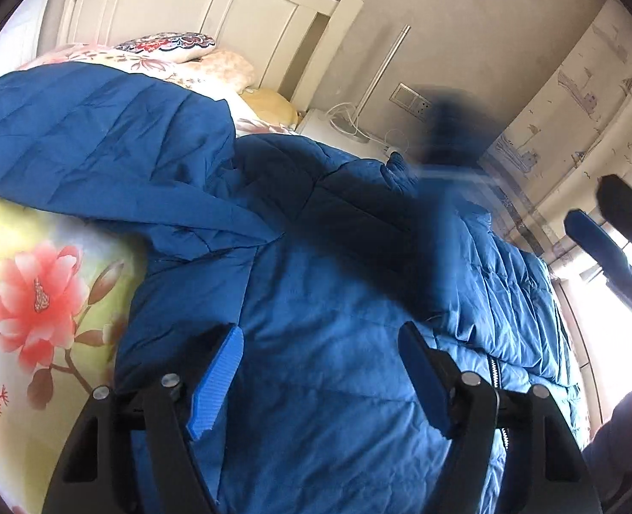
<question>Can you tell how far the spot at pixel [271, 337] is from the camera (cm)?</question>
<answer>12.9 centimeters.</answer>
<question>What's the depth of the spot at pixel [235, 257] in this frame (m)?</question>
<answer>The depth is 0.141 meters.</answer>
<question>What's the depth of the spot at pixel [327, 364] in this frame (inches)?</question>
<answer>5.1 inches from the camera.</answer>
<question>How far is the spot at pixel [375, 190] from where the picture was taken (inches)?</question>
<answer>Close to 9.8 inches.</answer>
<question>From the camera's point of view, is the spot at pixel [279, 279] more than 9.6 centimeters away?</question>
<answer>yes</answer>
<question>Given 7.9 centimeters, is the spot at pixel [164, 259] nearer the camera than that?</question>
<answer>no</answer>
